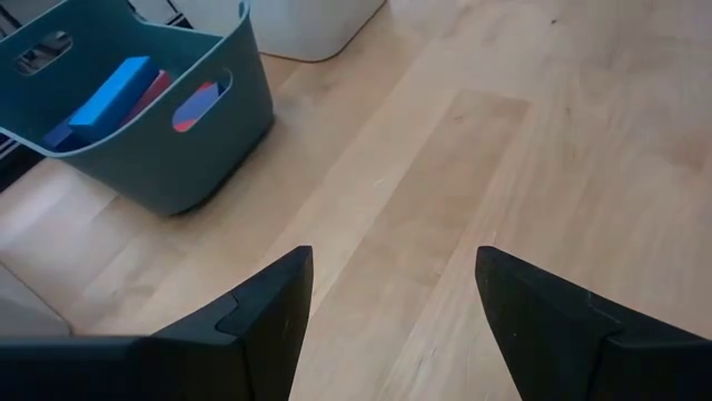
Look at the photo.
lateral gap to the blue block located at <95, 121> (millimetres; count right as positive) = -190
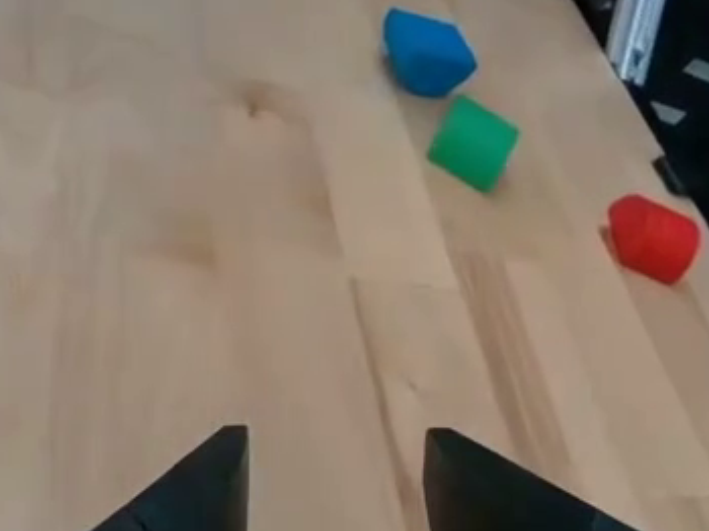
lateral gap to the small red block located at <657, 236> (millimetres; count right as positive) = 156
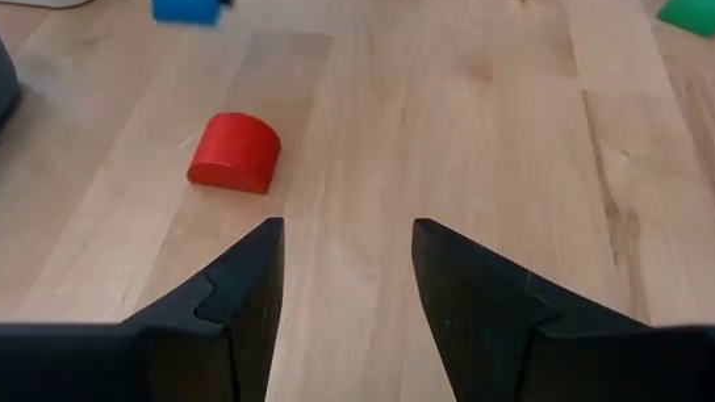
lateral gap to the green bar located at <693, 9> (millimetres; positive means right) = 215
